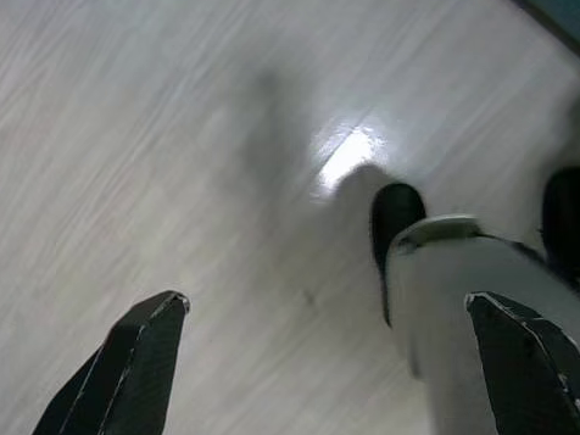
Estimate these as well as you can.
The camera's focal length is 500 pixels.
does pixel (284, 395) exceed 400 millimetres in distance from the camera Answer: yes
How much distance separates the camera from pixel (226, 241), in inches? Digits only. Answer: 24.9
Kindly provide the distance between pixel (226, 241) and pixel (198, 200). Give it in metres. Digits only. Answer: 0.064
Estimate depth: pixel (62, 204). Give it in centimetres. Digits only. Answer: 64.8
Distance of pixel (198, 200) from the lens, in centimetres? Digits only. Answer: 62.6
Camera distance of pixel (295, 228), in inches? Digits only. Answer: 24.6
